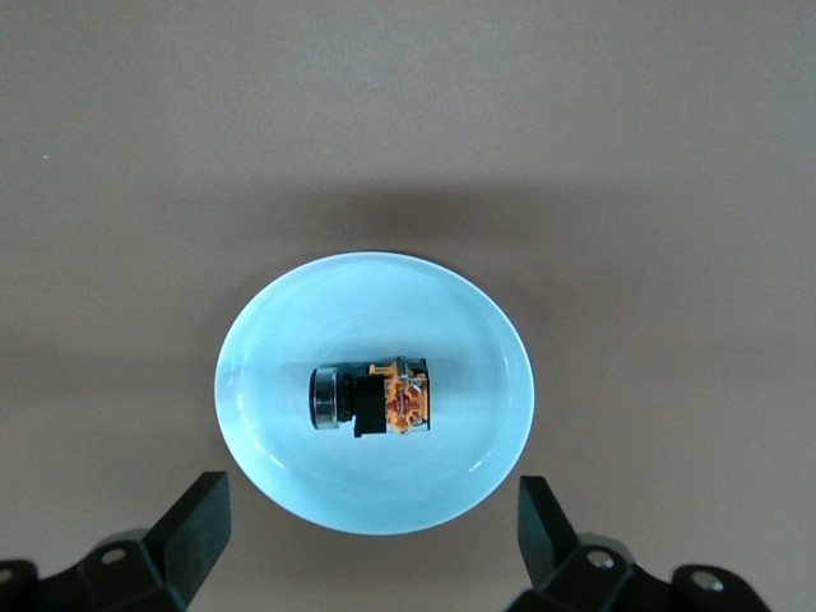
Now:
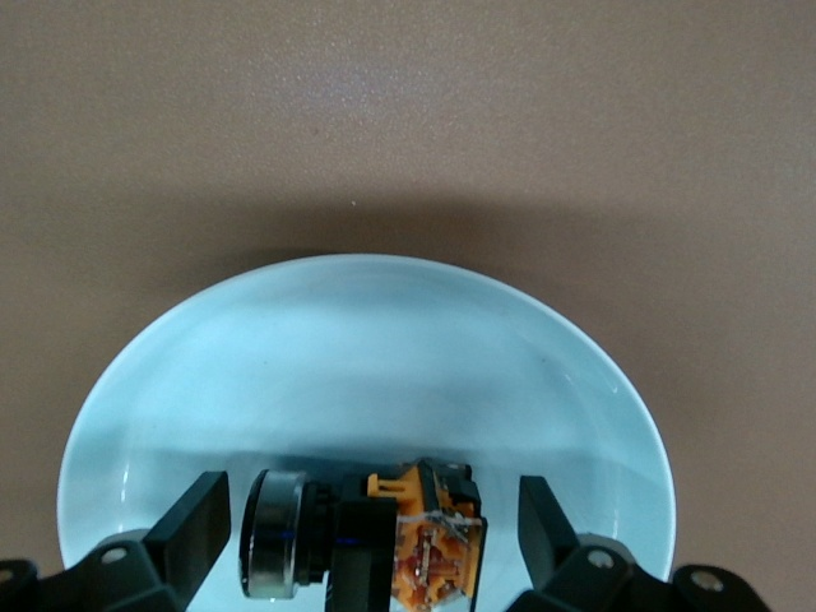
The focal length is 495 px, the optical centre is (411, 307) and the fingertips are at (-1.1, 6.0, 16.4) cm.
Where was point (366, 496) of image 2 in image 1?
[369, 374]
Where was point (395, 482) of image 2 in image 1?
[384, 367]
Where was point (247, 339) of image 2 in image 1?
[300, 300]
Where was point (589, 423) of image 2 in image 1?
[485, 328]
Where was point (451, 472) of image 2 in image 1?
[414, 361]
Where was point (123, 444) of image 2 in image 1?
[242, 364]
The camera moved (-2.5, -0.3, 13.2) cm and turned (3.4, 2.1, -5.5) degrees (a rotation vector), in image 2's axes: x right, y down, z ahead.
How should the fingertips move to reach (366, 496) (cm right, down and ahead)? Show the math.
In image 1: (369, 374)
Lens distortion: small
Without the rotation = (369, 374) rotated by (-3.4, -2.1, 5.5) degrees = (342, 399)
Disparity in y = 399 - 496 = -97 px
Pixels from centre = 399 - 307 = 92 px
Depth = (focal length × move down - pixels from centre × move ahead) / disparity = (495 × (-0.3) - 92 × 13.2) / (-97) = (-148.5 - 1214.4) / (-97) = -1362.9 / (-97) = 14.1 cm
Right of the camera = (x - centre x) × depth / focal length = (366 - 411) × 14.1 / 495 = -1.3 cm
Down from the camera = (y - centre y) × depth / focal length = (496 - 307) × 14.1 / 495 = 5.4 cm
Offset = (right, down, depth) - fingertips = (-1.3, 5.4, 14.1) - (-1.1, 6.0, 16.4) = (-0.2, -0.6, -2.3) cm
Would the fingertips close on that exact spot? yes
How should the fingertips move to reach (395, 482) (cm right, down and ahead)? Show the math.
In image 1: (384, 367)
Lens distortion: small
Without the rotation = (384, 367) rotated by (-3.4, -2.1, 5.5) degrees = (358, 393)
Disparity in y = 393 - 482 = -89 px
Pixels from centre = 393 - 307 = 86 px
Depth = (focal length × move down - pixels from centre × move ahead) / disparity = (495 × (-0.3) - 86 × 13.2) / (-89) = (-148.5 - 1135.2) / (-89) = -1283.7 / (-89) = 14.4 cm
Right of the camera = (x - centre x) × depth / focal length = (395 - 411) × 14.4 / 495 = -0.5 cm
Down from the camera = (y - centre y) × depth / focal length = (482 - 307) × 14.4 / 495 = 5.1 cm
Offset = (right, down, depth) - fingertips = (-0.5, 5.1, 14.4) - (-1.1, 6.0, 16.4) = (0.6, -0.9, -2.0) cm
Would the fingertips close on that exact spot? maybe
